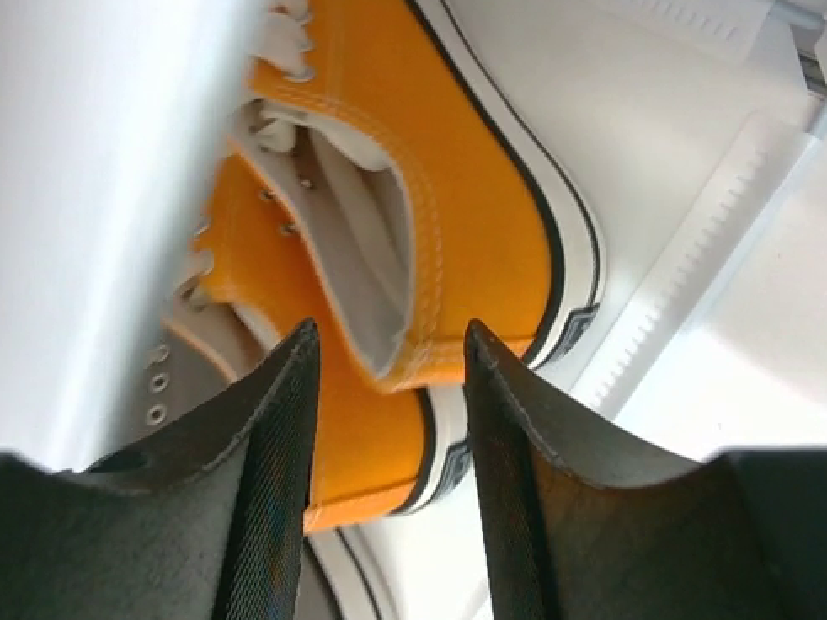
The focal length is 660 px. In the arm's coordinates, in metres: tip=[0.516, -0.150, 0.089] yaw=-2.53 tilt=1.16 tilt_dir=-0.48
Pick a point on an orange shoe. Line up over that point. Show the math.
Orange shoe: pixel (438, 219)
Where the gripper would land: (421, 332)
Gap right in the picture ≈ -0.003 m
Gap up in the picture ≈ 0.028 m
Picture right, in the arm's axes = (cos(yaw), sin(yaw)) = (cos(-2.53), sin(-2.53)) = (-0.819, -0.574)
Picture up, in the arm's axes = (-sin(yaw), cos(yaw)) = (0.574, -0.819)
Move = gap right × picture right + gap up × picture up = -0.003 × (-0.819, -0.574) + 0.028 × (0.574, -0.819) = (0.019, -0.021) m
Target = tip + move = (0.516, -0.150) + (0.019, -0.021) = (0.535, -0.171) m
Length of the move = √(0.019² + (-0.021)²) = 0.028 m
Lined up before moving (within 0.02 m)? 0.028 ≥ 0.02, so no
